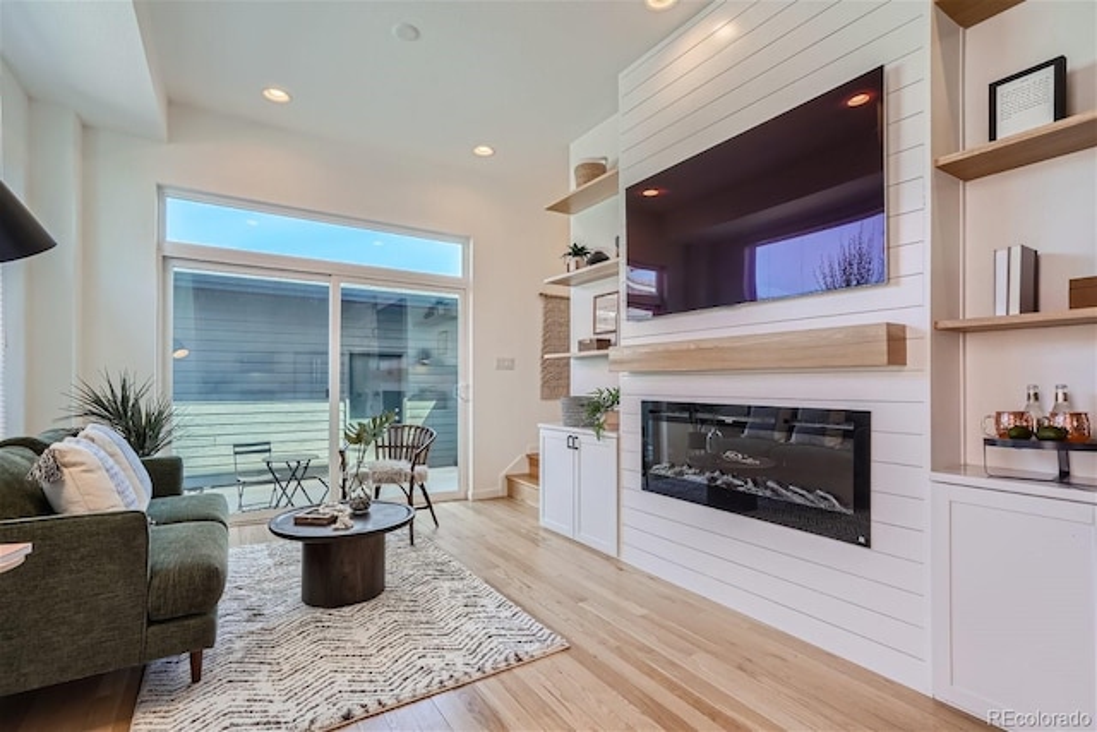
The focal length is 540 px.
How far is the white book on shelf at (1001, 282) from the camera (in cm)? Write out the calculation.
Edges: (1001, 248), (1000, 316)
Actual span ≈ 24.1 cm
Apparent span = √((1001 − 1000)² + (316 − 248)²) = 68 px
Distance = focal length × actual span / apparent span = 540 × 24.1 / 68 = 191.4 cm
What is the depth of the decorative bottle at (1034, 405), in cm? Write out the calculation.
Edges: (1026, 386), (1035, 431)
Actual span ≈ 15.8 cm
Apparent span = √((1035 − 1026)² + (431 − 386)²) = 46 px
Distance = focal length × actual span / apparent span = 540 × 15.8 / 46 = 185.5 cm
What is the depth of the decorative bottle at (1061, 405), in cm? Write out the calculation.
Edges: (1065, 384), (1057, 426)
Actual span ≈ 14.3 cm
Apparent span = √((1065 − 1057)² + (426 − 384)²) = 43 px
Distance = focal length × actual span / apparent span = 540 × 14.3 / 43 = 179.6 cm
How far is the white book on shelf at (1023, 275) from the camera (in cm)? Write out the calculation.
Edges: (1023, 245), (1023, 314)
Actual span ≈ 24.1 cm
Apparent span = 314 − 245 = 69 px
Distance = focal length × actual span / apparent span = 540 × 24.1 / 69 = 188.6 cm
